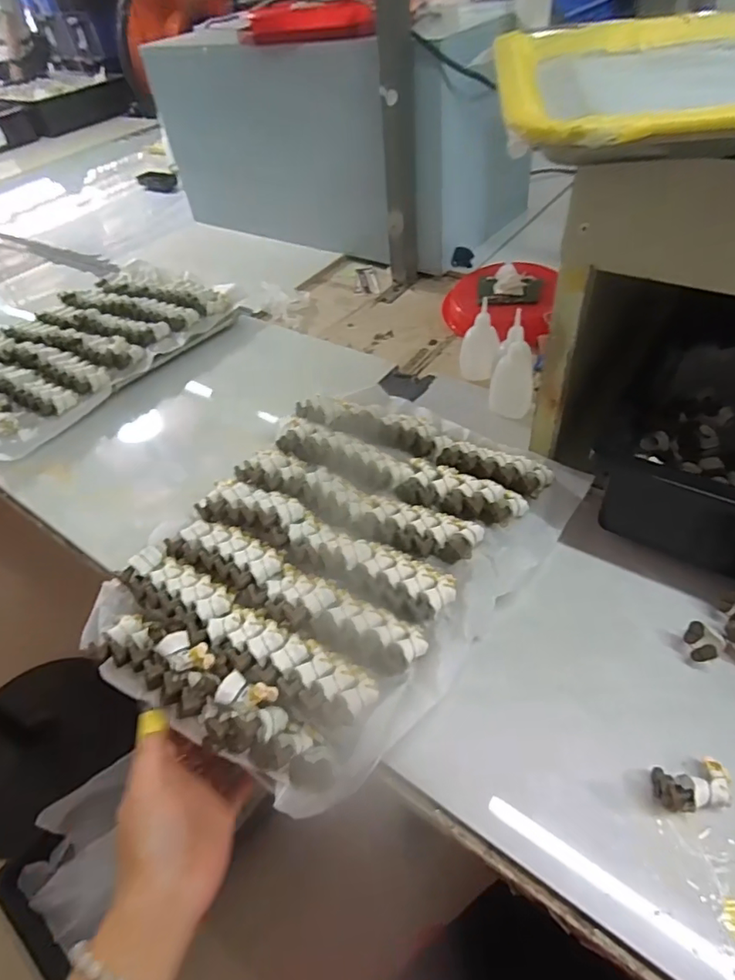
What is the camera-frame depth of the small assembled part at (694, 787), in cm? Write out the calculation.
Edges: (652, 792), (730, 780)
Real size across the line of sight ≈ 4.7 cm
Size in pixels = sqrt((730 - 652)^2 + (792 - 780)^2) = 79 px
Focal length ≈ 540 px
Distance = focal length * real size / size in pixels = 540 * 4.7 / 79 = 32.1 cm
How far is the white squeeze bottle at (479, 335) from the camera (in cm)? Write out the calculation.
Edges: (486, 300), (461, 377)
Real size across the line of sight ≈ 9.2 cm
Size in pixels = sqrt((486 - 461)^2 + (377 - 300)^2) = 81 px
Distance = focal length * real size / size in pixels = 540 * 9.2 / 81 = 61.3 cm
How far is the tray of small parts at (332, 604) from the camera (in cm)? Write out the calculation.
Edges: (544, 459), (276, 811)
Real size across the line of sight ≈ 36.8 cm
Size in pixels = sqrt((544 - 276)^2 + (811 - 459)^2) = 442 px
Distance = focal length * real size / size in pixels = 540 * 36.8 / 442 = 45.0 cm
